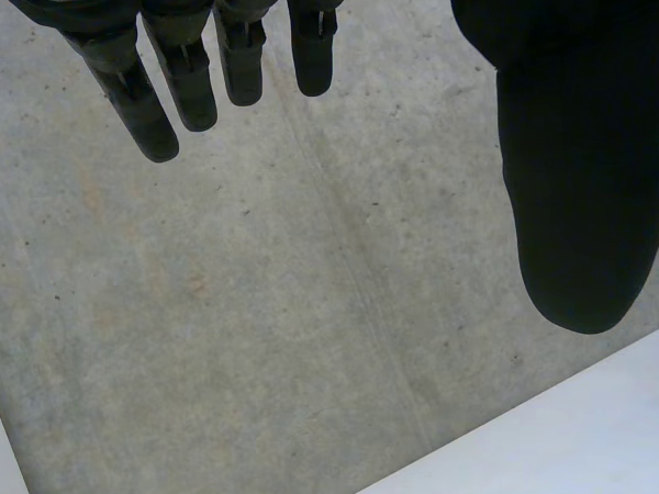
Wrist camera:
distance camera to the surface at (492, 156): 80.2 cm
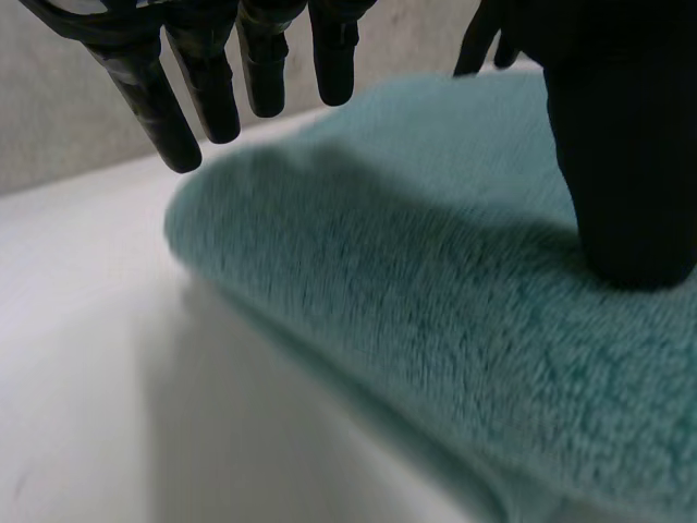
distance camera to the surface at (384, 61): 72.8 cm
